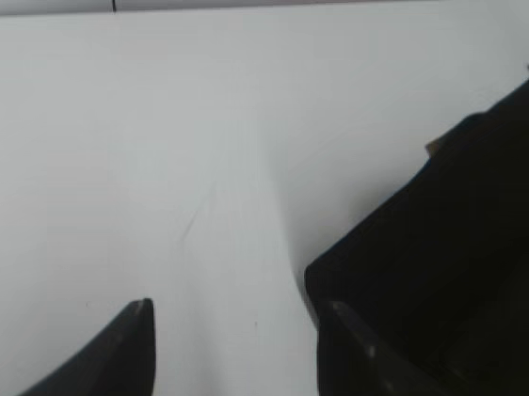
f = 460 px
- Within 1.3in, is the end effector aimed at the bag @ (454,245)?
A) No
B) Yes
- A
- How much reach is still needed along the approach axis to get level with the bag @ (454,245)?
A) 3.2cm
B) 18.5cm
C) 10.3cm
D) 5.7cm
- D
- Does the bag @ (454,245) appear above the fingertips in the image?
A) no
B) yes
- B
